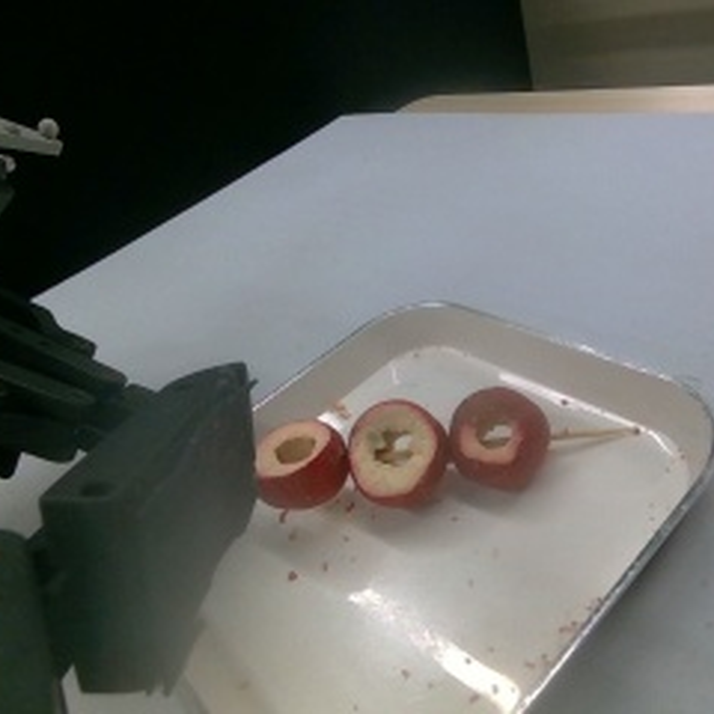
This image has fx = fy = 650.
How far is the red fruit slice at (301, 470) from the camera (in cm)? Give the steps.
Real span: about 2.6 cm
Endpoints: (301, 423), (301, 507)
Span in pixels = 507 - 423 = 84 px
Depth = focal length * real span / span in pixels = 650 * 2.6 / 84 = 20.1 cm
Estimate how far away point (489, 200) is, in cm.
37.4
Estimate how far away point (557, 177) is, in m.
0.373
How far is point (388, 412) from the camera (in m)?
0.199
